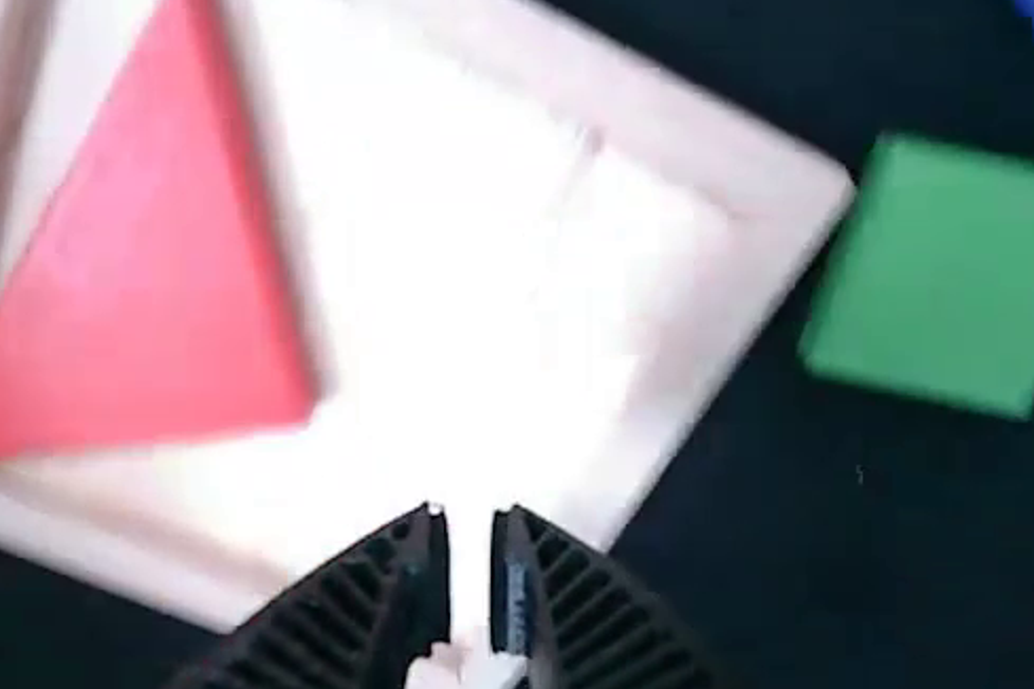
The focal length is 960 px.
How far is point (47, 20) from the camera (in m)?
0.14
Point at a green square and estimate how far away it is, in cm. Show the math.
Position in the image: (967, 275)
Edge pixels: (939, 402), (998, 155)
Span in the image = sqrt((998 - 939)^2 + (402 - 155)^2) = 254 px
Real span: about 3.8 cm
Depth = focal length * real span / span in the image = 960 * 3.8 / 254 = 14.4 cm
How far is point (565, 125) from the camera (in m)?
0.14
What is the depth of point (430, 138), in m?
0.14
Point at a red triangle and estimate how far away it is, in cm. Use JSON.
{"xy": [144, 275], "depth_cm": 15.1}
